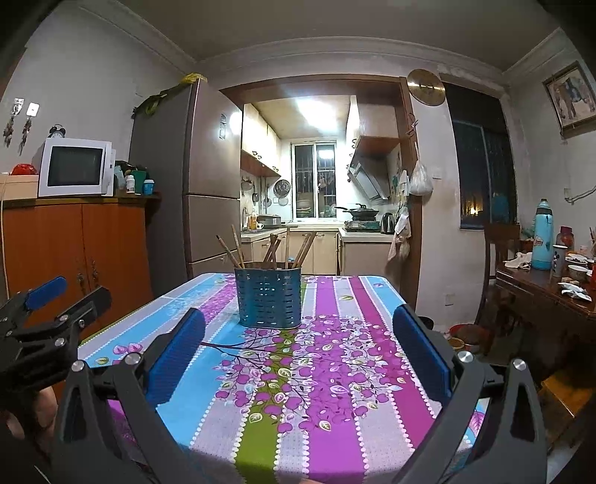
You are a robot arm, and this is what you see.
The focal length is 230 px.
(1) Please tell me the depth of the spot at (358, 193) as seen from the camera. Use centimeters.
Solution: 356
(2) What distance separates the spot at (343, 312) from the camera, in centimeters?
Solution: 57
(3) Work out whether the spot at (303, 208) or the spot at (139, 297) is the more distant one.
Solution: spot at (303, 208)
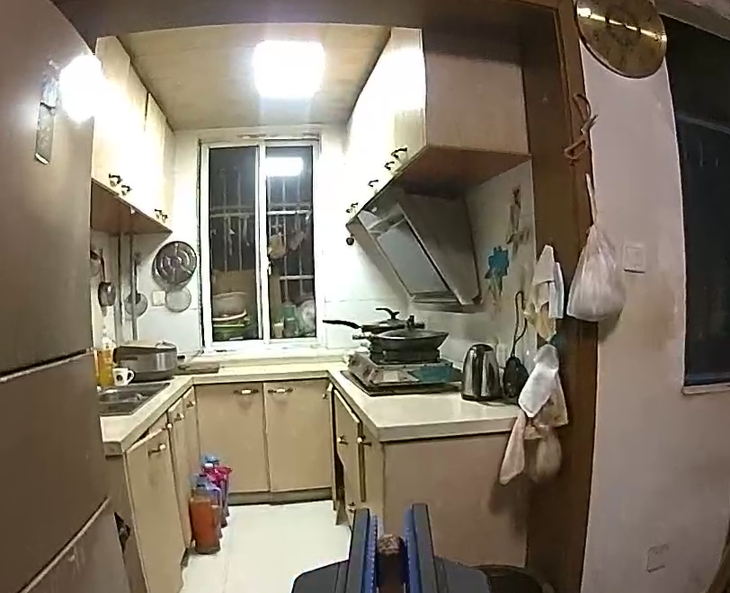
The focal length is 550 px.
(4) Please tell me the depth of the spot at (422, 451) as seen from the camera. Use centimeters.
Solution: 167
(5) What distance separates the spot at (139, 177) from the camera, in centimeters?
Solution: 248
(6) Work out whether the spot at (297, 313) or the spot at (95, 468) is the more distant one.
Solution: spot at (297, 313)
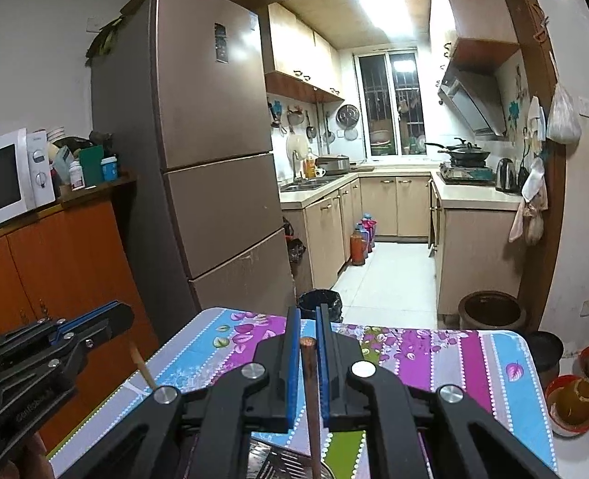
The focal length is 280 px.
(7) Please tell me the depth of the spot at (544, 321) as seen from the camera. Use centimeters.
Solution: 96
(8) What distance separates the spot at (268, 182) from the camera, in centimeters?
Solution: 119
(9) Work out whether the spot at (357, 53) or the spot at (100, 400) is the more distant one.
Solution: spot at (357, 53)
